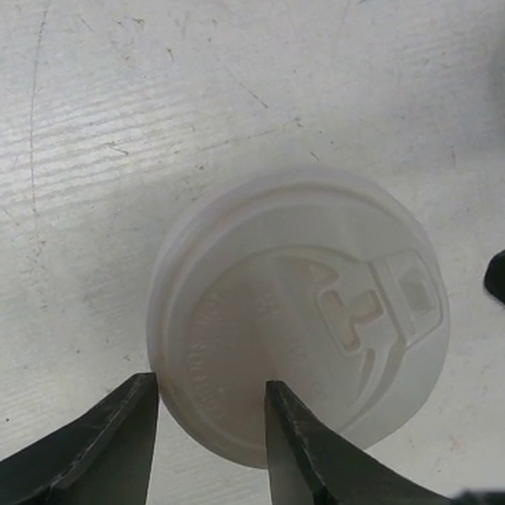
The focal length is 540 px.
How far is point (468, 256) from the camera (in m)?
0.277
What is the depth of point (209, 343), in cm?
14.3
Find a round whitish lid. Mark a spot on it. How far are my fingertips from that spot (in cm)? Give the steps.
Where the fingertips would meet: pixel (208, 389), depth ≈ 14.9 cm
Round whitish lid: pixel (299, 278), depth ≈ 14.0 cm
Ahead = object depth - fingertip depth = 14.0 - 14.9 = -0.9 cm
Right of the fingertips ≈ 2.4 cm
Down from the fingertips ≈ -3.0 cm
Straight-line distance = sqrt(ahead^2 + right^2 + down^2) = sqrt((-0.9)^2 + 2.4^2 + (-3.0)^2) = 3.9 cm
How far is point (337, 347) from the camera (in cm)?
14.7
